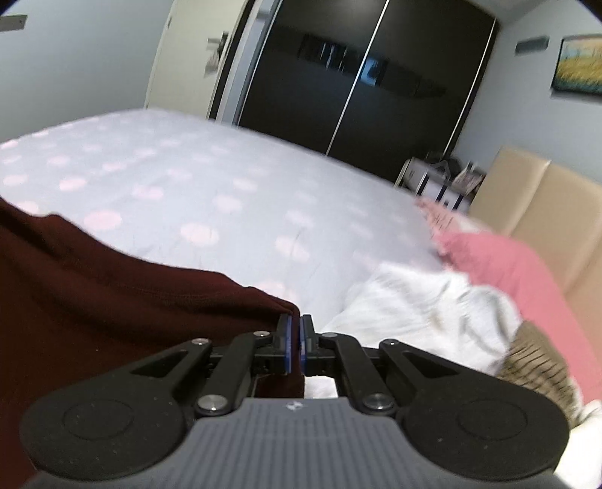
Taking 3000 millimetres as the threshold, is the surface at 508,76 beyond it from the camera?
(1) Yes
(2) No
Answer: 2
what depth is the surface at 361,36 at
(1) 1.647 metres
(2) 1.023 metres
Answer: 1
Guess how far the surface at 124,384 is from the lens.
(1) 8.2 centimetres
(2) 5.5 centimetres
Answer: 2
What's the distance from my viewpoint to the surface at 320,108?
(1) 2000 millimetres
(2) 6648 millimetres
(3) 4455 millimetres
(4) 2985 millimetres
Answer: 1
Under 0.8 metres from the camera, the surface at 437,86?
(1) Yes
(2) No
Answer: 2
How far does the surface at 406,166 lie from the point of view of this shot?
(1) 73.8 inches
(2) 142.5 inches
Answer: 1
